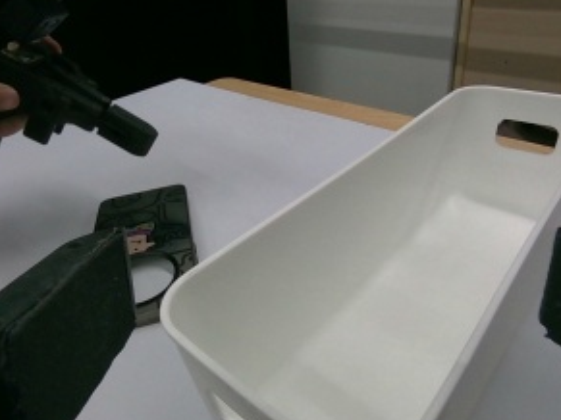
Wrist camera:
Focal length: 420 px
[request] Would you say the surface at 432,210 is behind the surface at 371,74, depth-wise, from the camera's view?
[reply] Nope.
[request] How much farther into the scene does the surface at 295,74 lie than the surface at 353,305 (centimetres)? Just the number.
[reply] 163
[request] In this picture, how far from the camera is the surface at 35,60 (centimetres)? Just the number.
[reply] 30
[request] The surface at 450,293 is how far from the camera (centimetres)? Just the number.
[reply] 26
